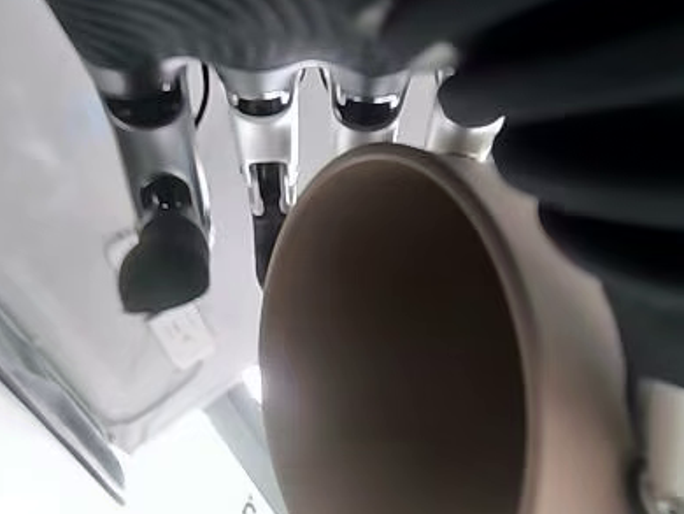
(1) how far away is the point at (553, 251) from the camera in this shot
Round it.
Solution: around 3 inches
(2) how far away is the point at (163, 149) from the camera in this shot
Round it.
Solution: around 5 inches
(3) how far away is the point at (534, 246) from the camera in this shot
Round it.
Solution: around 3 inches
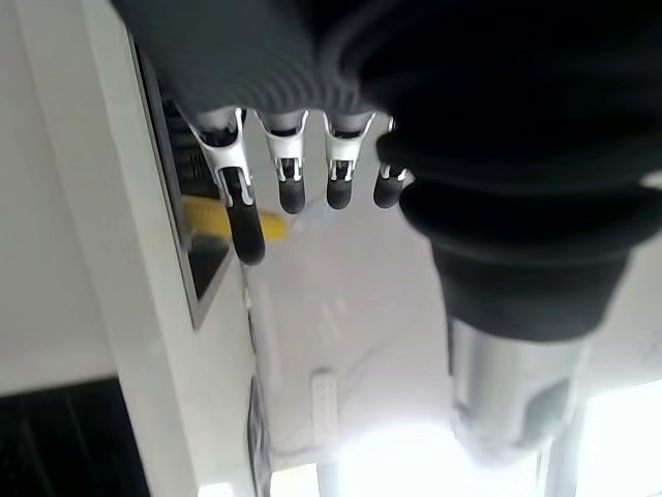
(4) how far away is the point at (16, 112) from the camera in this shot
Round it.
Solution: around 10 inches
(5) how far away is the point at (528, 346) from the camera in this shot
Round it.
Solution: around 3 inches
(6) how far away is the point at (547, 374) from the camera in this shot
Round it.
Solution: around 3 inches
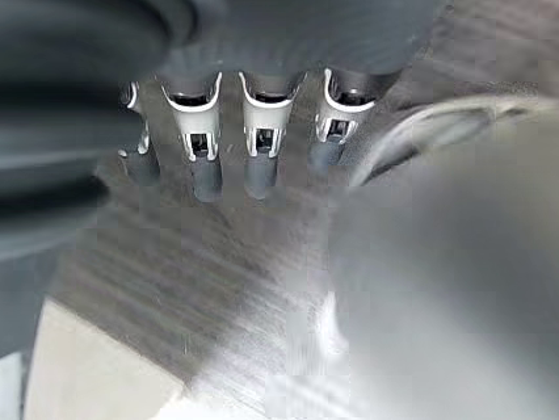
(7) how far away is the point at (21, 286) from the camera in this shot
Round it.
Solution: around 2 inches
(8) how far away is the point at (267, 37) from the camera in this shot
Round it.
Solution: around 3 inches
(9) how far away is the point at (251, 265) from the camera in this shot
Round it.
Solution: around 26 inches
